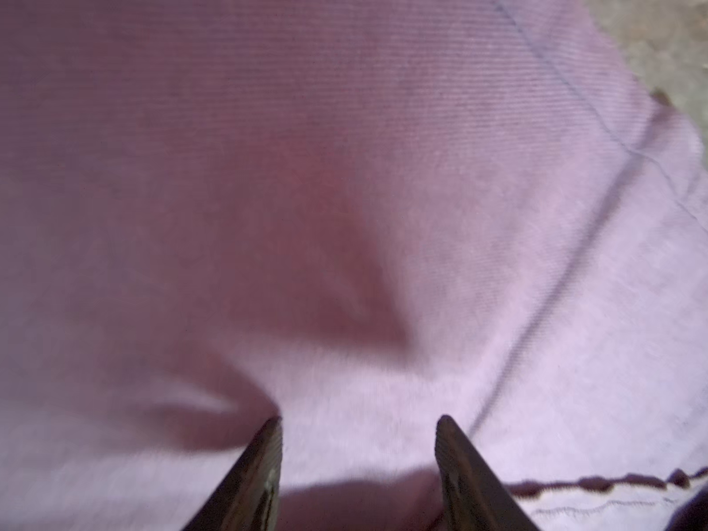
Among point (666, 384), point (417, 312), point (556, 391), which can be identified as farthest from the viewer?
point (666, 384)

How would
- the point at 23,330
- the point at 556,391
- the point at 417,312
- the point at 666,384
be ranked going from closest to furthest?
the point at 23,330, the point at 417,312, the point at 556,391, the point at 666,384

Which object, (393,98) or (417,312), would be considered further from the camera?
(417,312)

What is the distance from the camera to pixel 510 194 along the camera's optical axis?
9.2cm

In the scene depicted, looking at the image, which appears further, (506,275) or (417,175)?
(506,275)

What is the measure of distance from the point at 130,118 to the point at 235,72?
0.02 meters

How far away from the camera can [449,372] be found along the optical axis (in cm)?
11.2

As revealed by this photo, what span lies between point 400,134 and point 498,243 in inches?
1.90

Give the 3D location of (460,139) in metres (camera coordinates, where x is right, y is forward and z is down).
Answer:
(0.030, 0.082, -0.033)

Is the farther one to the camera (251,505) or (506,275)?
(506,275)

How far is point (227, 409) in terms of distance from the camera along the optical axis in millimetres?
90

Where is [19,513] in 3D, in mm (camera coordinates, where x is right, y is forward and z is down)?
(-90, 83, 63)

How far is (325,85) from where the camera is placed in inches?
2.70

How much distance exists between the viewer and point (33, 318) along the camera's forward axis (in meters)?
0.07

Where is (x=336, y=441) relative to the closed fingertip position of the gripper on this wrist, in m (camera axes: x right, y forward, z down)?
(-0.007, 0.013, 0.009)

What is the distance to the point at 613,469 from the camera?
0.18 metres

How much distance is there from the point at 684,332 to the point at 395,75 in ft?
0.63

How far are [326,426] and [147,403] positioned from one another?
0.178 ft

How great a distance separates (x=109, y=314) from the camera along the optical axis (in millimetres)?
72

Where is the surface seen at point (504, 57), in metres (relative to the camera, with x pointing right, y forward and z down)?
(0.040, 0.077, -0.051)

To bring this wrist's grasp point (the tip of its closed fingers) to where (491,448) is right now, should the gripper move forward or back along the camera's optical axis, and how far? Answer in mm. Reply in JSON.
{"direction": "forward", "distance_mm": 39}

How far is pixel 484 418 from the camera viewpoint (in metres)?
0.13

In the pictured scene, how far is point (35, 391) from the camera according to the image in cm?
7.3

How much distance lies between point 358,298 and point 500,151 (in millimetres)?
58

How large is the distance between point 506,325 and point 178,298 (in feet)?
0.35

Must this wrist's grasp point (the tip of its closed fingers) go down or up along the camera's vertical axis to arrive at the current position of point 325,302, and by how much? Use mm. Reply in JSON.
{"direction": "up", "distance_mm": 40}

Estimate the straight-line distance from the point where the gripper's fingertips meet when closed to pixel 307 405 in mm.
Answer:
18
